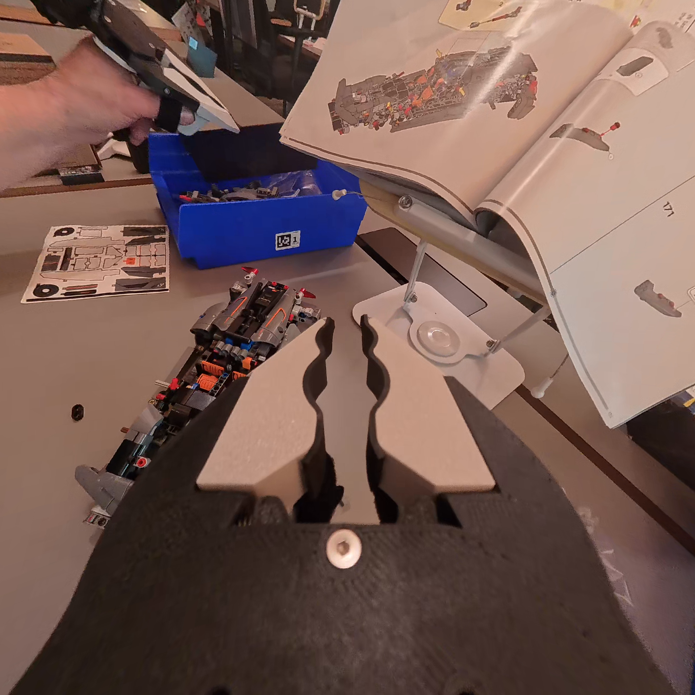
Need the farther of pixel [614, 446] and pixel [0, 405] from the camera.
pixel [614, 446]

From the camera, how far is pixel [305, 32]? Report lengths in millimetres.
1869 millimetres

Please compute the straight-line distance between pixel [570, 237] and pixel [0, 405]. Report lengths in millimetres.
502 millimetres

distance pixel [305, 32] and pixel [312, 190]
Report lengths in millimetres.
2217 millimetres

For pixel [312, 190] and pixel [648, 450], how much farther from the camera is the first? Report lengths in millimetres.
149 millimetres

How much distance separates the camera from pixel [570, 237]? Report lengths in millimetres.
210 millimetres

